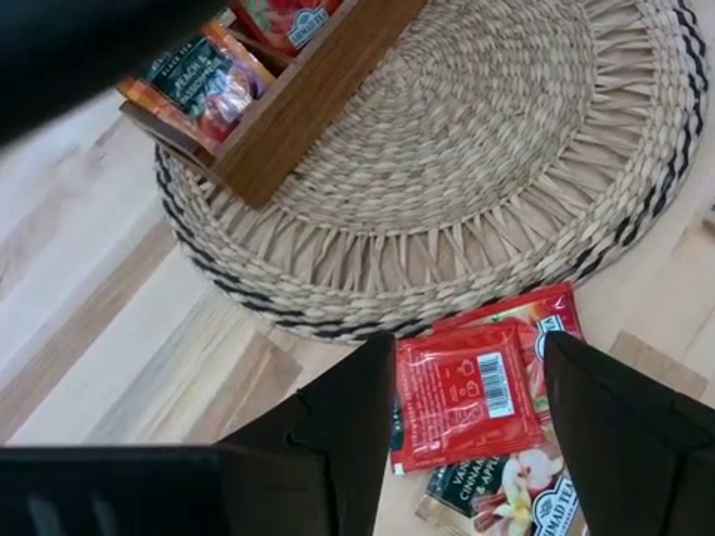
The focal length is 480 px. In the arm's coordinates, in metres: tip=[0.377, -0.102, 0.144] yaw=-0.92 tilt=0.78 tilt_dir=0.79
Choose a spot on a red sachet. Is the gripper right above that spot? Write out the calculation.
Red sachet: at (456, 390)
Where the gripper would land: (488, 426)
Offset right in the image ≈ -0.016 m
Offset up in the image ≈ 0.017 m
Image right, in the arm's axes = (cos(yaw), sin(yaw)) = (cos(-0.92), sin(-0.92)) = (0.606, -0.796)
Image up, in the arm's axes = (-sin(yaw), cos(yaw)) = (0.796, 0.606)
Move = offset right × image right + offset up × image up = -0.016 × (0.606, -0.796) + 0.017 × (0.796, 0.606) = (0.004, 0.023) m
New position = tip + move = (0.377, -0.102) + (0.004, 0.023) = (0.381, -0.079) m
Length of the move = √(0.004² + 0.023²) = 0.023 m
Lined up (within 0.02 m)? 0.023 ≥ 0.02, so no
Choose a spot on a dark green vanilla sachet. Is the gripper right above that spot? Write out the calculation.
Dark green vanilla sachet: at (508, 484)
Where the gripper would land: (488, 426)
Offset right in the image ≈ 0.008 m
Offset up in the image ≈ -0.026 m
Image right, in the arm's axes = (cos(yaw), sin(yaw)) = (cos(-0.92), sin(-0.92)) = (0.606, -0.796)
Image up, in the arm's axes = (-sin(yaw), cos(yaw)) = (0.796, 0.606)
Move = offset right × image right + offset up × image up = 0.008 × (0.606, -0.796) + (-0.026) × (0.796, 0.606) = (-0.016, -0.022) m
New position = tip + move = (0.377, -0.102) + (-0.016, -0.022) = (0.361, -0.124) m
Length of the move = √((-0.016)² + (-0.022)²) = 0.027 m
Lined up (within 0.02 m)? 0.027 ≥ 0.02, so no
